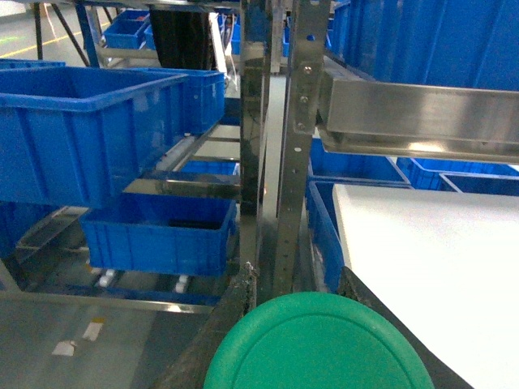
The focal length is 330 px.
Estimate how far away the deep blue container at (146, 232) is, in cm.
94.8
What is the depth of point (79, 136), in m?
0.452
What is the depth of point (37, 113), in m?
0.433
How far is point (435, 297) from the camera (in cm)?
39.1
